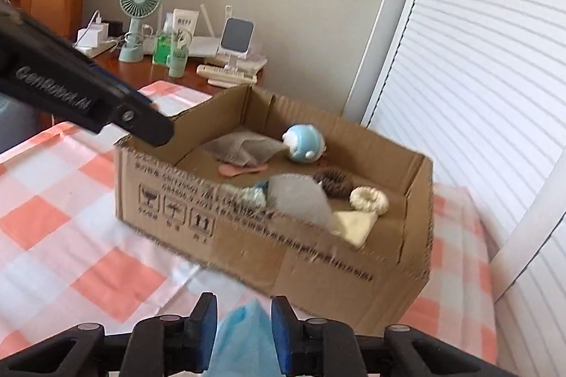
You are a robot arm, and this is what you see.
quick one: does the cream scrunchie move right or left to get to the cardboard box at (169, 193)?
Answer:
Left.
Does the cardboard box at (169, 193) appear to the left or to the right of the round blue toy in the frame?
Answer:
Left.
To end up at the cardboard box at (169, 193), does the cream scrunchie have to move farther from the camera or closer to it?
Answer:
Closer.
Does moving the round blue toy to where the cardboard box at (169, 193) is mean moving it farther from the camera or closer to the camera?
Answer:
Closer.
Is the round blue toy too wide to go between the gripper's fingers at their full opening of 90 millimeters? Return a boolean.
Answer:
False
